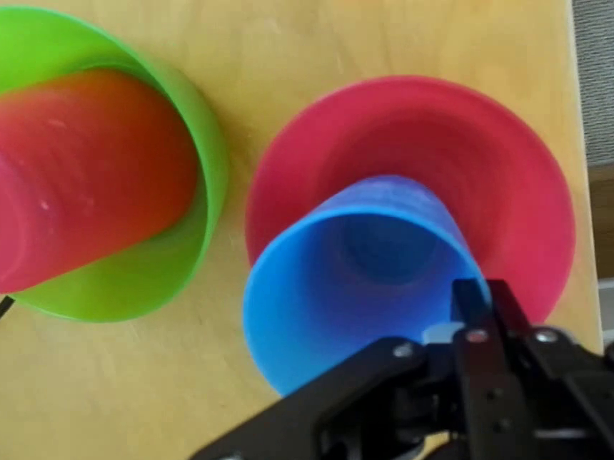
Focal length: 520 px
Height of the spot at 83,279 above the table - 3.7 cm
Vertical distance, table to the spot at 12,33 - 3.6 cm
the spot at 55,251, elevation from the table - 8.2 cm
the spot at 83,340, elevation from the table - 0.0 cm
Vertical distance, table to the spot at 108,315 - 4.7 cm
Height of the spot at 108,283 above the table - 3.4 cm
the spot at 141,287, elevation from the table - 3.3 cm
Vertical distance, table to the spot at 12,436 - 0.0 cm
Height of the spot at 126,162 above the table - 4.7 cm
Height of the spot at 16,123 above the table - 7.3 cm
